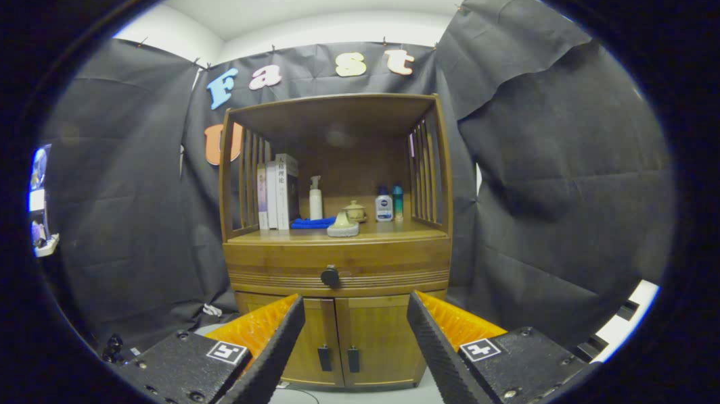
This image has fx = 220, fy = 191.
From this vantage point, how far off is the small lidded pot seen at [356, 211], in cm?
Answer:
73.3 centimeters
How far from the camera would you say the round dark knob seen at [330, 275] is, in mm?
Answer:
421 millimeters
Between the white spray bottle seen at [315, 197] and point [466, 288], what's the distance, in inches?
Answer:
38.9 inches
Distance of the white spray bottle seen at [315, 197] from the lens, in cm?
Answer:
76.4 centimeters
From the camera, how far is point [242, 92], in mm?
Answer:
1065 millimeters
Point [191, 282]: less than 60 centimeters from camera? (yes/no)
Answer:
no
